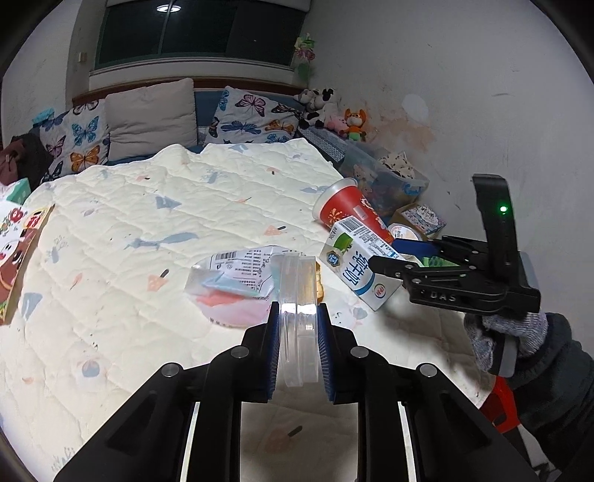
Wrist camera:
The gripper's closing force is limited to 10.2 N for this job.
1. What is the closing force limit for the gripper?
10.2 N
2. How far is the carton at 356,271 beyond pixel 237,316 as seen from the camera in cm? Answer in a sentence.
The additional distance from the camera to the carton at 356,271, beyond pixel 237,316, is 6 centimetres.
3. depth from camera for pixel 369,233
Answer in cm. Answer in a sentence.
Pixel 369,233 is at a depth of 27 centimetres.
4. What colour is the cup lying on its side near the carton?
Red
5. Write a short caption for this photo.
Two black grippers at work over a bed scattered with packages.
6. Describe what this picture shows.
A black gripper holds a clear plastic object above a bed with a white patterned quilt, where packages, a carton and a red cup lie, while a gloved hand at the right holds another black gripper.
